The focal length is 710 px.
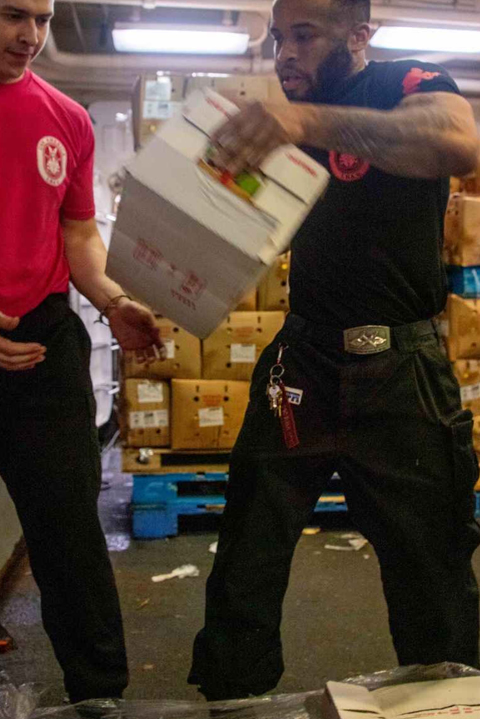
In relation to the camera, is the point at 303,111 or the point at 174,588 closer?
the point at 303,111

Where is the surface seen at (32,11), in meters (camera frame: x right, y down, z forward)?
(-0.49, -0.83, 1.63)

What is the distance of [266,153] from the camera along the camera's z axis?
1.11 metres

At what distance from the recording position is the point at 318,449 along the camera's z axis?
1.56m

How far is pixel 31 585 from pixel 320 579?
4.25 feet

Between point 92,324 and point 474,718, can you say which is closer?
point 474,718

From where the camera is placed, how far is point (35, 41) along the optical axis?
1655 mm

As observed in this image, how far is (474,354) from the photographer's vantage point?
407 centimetres

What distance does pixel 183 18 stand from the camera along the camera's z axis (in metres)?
6.15

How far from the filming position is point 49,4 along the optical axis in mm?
1677

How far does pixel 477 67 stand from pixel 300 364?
6.71m

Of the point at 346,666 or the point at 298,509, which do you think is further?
the point at 346,666

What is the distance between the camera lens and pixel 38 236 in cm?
170

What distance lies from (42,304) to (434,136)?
3.34 ft

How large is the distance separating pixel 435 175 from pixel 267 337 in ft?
8.60

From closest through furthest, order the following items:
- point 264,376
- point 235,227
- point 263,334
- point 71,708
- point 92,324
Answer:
point 235,227
point 71,708
point 264,376
point 263,334
point 92,324

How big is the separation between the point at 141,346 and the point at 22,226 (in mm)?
415

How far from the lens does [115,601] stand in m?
1.76

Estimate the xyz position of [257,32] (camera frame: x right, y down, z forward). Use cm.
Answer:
(14, -261, 548)

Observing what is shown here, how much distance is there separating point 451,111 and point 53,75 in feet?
19.3

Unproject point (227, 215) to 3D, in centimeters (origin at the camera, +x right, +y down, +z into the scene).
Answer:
(-2, -24, 114)

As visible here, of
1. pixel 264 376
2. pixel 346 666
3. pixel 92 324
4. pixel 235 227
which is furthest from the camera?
pixel 92 324

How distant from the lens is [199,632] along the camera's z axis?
1623mm
